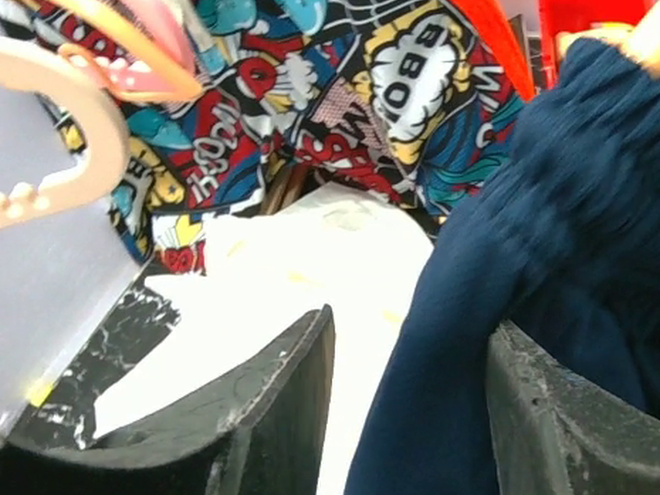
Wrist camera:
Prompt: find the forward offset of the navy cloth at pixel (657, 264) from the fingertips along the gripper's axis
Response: The forward offset of the navy cloth at pixel (657, 264) from the gripper's fingertips along the gripper's axis is 0.009 meters.

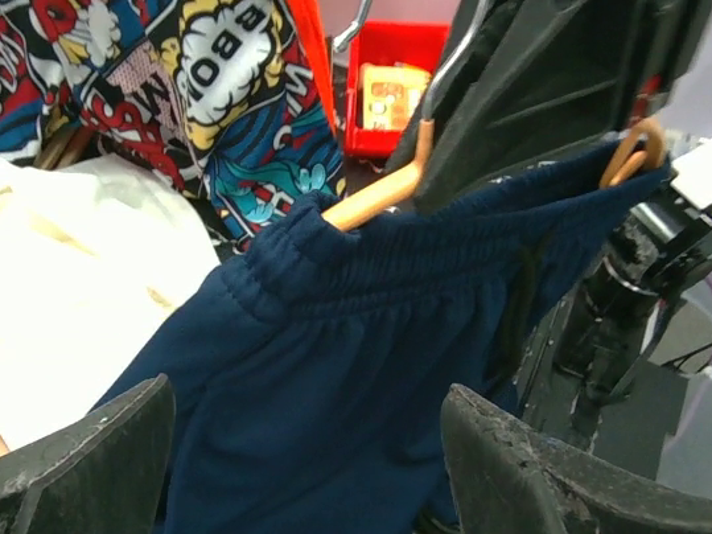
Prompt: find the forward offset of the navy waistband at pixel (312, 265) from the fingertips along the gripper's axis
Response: The forward offset of the navy waistband at pixel (312, 265) from the gripper's fingertips along the gripper's axis is 0.059 meters.

